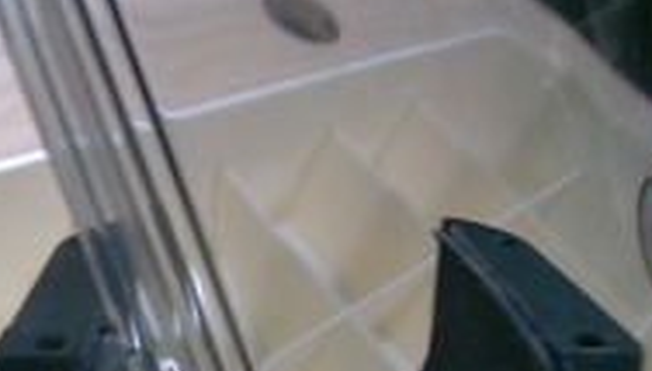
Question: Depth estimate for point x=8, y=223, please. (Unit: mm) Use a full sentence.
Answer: The z-distance from the camera to point x=8, y=223 is 184 millimetres.

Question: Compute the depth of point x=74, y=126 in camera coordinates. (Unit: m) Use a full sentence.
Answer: The estimated depth of point x=74, y=126 from the camera is 0.086 metres.

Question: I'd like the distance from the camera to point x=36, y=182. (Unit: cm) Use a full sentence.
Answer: Relative to the camera, point x=36, y=182 sits at a depth of 18.2 centimetres.

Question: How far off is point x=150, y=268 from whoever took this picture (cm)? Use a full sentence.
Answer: The depth of point x=150, y=268 is 8.3 centimetres.

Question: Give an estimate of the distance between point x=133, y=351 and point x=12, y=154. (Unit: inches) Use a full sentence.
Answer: The direct distance between point x=133, y=351 and point x=12, y=154 works out to 8.6 inches.

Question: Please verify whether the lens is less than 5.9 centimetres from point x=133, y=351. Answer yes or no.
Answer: no

